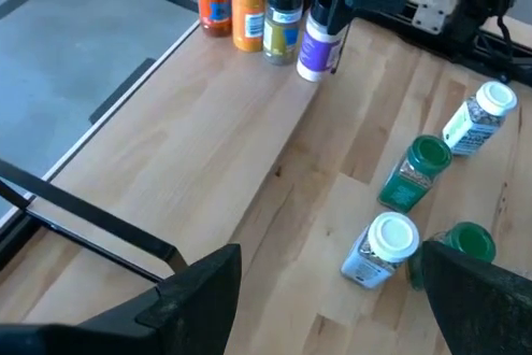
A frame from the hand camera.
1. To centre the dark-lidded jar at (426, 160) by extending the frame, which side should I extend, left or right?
Right.
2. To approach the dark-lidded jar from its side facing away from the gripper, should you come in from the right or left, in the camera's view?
Right.
